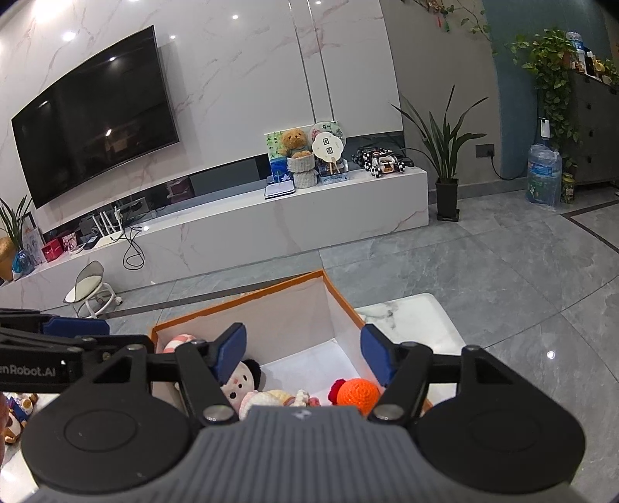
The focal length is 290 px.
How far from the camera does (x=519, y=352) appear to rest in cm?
68.4

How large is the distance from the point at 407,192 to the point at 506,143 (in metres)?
1.003

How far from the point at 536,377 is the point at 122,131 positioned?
2.052 metres

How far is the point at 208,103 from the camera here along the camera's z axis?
1311 mm

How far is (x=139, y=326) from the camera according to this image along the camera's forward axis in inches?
46.63

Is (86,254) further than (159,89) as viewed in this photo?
Yes

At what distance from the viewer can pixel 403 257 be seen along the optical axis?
4.173ft

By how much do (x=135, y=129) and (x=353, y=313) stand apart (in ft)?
5.040

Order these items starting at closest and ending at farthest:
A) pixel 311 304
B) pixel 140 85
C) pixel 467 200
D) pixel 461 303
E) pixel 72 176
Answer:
pixel 311 304 → pixel 461 303 → pixel 140 85 → pixel 72 176 → pixel 467 200

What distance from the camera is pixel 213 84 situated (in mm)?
1260

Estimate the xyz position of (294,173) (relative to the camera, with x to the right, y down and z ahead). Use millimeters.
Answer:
(-56, -438, 1417)

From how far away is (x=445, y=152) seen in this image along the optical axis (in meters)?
1.341

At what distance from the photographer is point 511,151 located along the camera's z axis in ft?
5.131

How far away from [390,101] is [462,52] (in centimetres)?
64.9

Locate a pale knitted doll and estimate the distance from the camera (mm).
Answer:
(270, 398), 233 mm

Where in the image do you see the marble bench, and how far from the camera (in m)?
(409, 317), 0.399 m

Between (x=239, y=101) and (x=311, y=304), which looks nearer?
(x=311, y=304)

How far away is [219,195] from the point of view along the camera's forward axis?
1578mm

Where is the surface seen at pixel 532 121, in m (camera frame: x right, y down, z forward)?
(1.644, -1.011, 1.433)

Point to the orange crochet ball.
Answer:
(356, 394)
